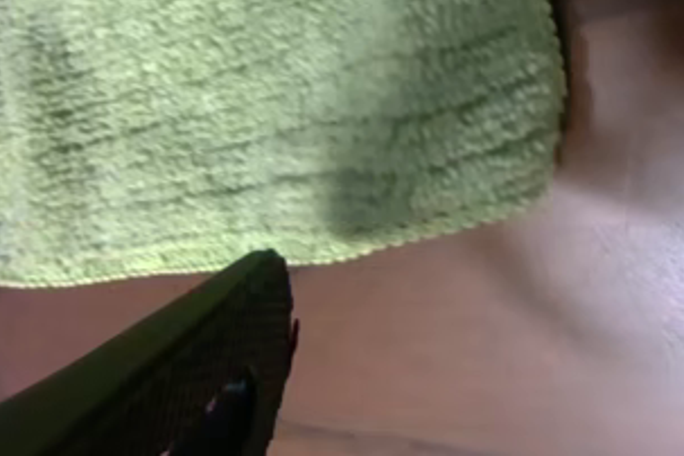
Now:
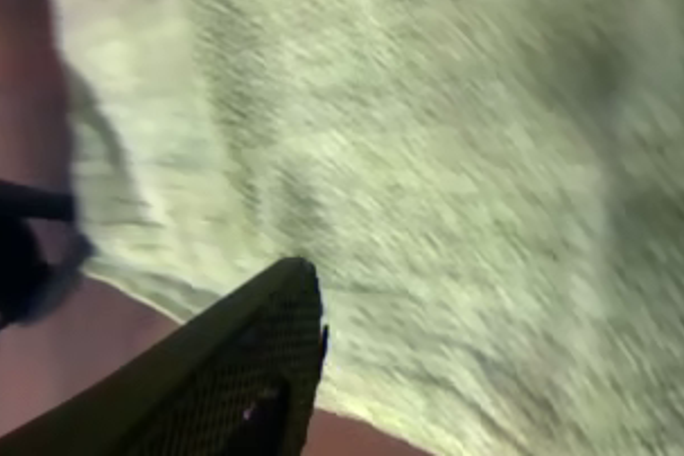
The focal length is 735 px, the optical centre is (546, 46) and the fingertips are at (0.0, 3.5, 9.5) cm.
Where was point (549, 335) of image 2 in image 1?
[352, 66]
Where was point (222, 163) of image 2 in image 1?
out of view
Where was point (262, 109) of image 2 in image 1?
out of view
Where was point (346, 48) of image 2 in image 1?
out of view
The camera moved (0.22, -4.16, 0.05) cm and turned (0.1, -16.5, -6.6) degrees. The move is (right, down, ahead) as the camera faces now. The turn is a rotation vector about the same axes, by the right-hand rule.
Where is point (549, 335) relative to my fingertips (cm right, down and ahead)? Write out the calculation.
Match in image 1: (352, 66)
Lens distortion: small
With the camera's turn undone = (352, 66) rotated by (-0.1, 16.5, 6.6) degrees = (567, 57)
Disparity in y = 57 - 335 = -278 px
Pixels from centre = 57 - 46 = 11 px
Depth = (focal length × move down - pixels from centre × move ahead) / disparity = (735 × (-4.16) - 11 × 0.05) / (-278) = (-3057.6 - 0.55) / (-278) = -3058.15 / (-278) = 11.0 cm
Right of the camera = (x - centre x) × depth / focal length = (549 - 546) × 11.0 / 735 = 0.0 cm
Down from the camera = (y - centre y) × depth / focal length = (335 - 46) × 11.0 / 735 = 4.3 cm
From the fingertips = (right, down, depth) - fingertips = (0.0, 4.3, 11.0) - (0.0, 3.5, 9.5) = (0.0, 0.8, 1.5) cm
Between the fingers? maybe
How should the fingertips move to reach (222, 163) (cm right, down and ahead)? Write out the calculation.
Match in image 1: out of view, so can't triangulate
Estimated depth ≈ 19.1 cm
Right of the camera = (x - centre x) × depth / focal length = (222 - 546) × 19.1 / 735 = -8.4 cm
Down from the camera = (y - centre y) × depth / focal length = (163 - 46) × 19.1 / 735 = 3.0 cm
From the fingertips = (right, down, depth) - fingertips = (-8.4, 3.0, 19.1) - (0.0, 3.5, 9.5) = (-8.4, -0.5, 9.6) cm
Between the fingers? no
